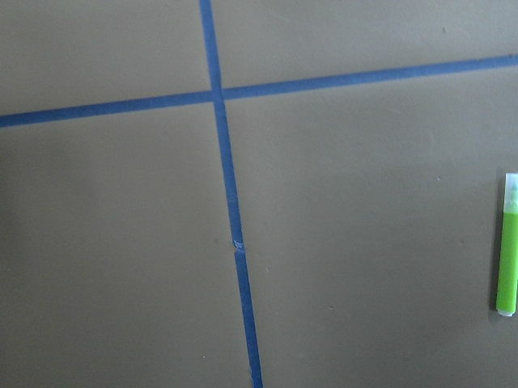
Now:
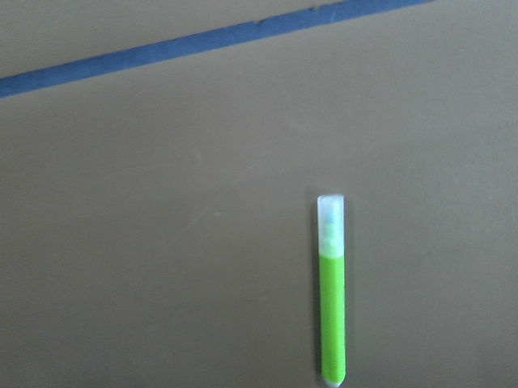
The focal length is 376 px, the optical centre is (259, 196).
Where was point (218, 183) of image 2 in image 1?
[442, 158]
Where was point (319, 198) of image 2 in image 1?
[507, 174]
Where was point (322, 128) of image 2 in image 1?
[511, 128]
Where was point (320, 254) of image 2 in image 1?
[505, 212]
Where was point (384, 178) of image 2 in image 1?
out of view
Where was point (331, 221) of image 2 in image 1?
[516, 188]
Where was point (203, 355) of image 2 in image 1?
[413, 285]
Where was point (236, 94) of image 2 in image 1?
[461, 101]
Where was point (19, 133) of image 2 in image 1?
[324, 112]
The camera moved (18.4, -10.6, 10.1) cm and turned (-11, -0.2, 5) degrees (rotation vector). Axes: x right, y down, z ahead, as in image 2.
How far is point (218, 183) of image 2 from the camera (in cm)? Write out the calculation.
Match in image 1: (442, 158)
Lens distortion: small
Without the rotation = (442, 158) rotated by (11, 0.2, -5) degrees = (444, 66)
Shift in x = 444 - 218 = 226 px
Pixels from centre = 444 - 259 = 185 px
Depth = (focal length * move right - pixels from centre * move ahead) / shift = (376 * 18.4 - 185 * 10.1) / 226 = (6918.4 - 1868.5) / 226 = 5049.9 / 226 = 22.3 cm
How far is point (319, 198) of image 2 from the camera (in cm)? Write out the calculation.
Match in image 1: (507, 174)
Lens distortion: small
Without the rotation = (507, 174) rotated by (11, 0.2, -5) degrees = (512, 77)
Shift in x = 512 - 319 = 193 px
Pixels from centre = 512 - 259 = 253 px
Depth = (focal length * move right - pixels from centre * move ahead) / shift = (376 * 18.4 - 253 * 10.1) / 193 = (6918.4 - 2555.3) / 193 = 4363.1 / 193 = 22.6 cm
